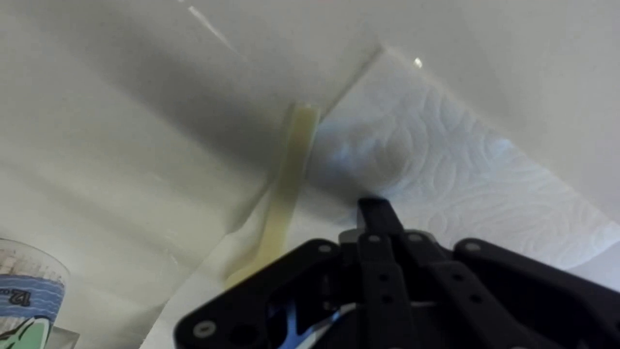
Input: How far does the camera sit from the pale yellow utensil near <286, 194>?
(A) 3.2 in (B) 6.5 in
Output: B
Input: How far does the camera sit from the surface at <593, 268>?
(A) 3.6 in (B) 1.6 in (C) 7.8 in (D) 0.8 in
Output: C
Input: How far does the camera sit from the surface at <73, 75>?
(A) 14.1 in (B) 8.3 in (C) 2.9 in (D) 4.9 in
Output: D
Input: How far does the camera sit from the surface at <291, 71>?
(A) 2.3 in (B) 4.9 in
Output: B
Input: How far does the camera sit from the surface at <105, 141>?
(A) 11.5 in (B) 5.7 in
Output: B
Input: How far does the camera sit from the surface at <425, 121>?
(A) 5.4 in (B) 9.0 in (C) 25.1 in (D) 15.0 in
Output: A
